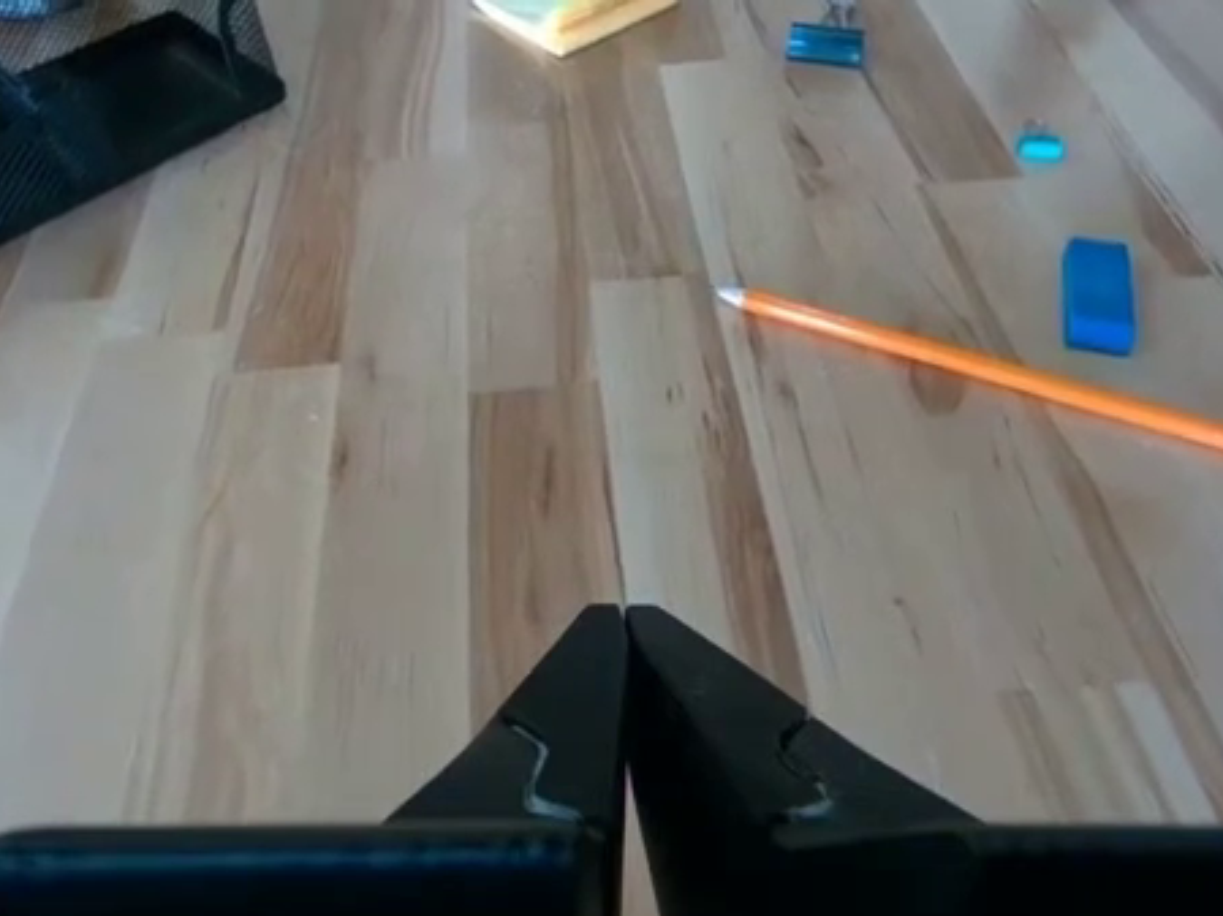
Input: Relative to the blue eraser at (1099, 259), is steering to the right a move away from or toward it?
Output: toward
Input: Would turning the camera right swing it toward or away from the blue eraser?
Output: toward
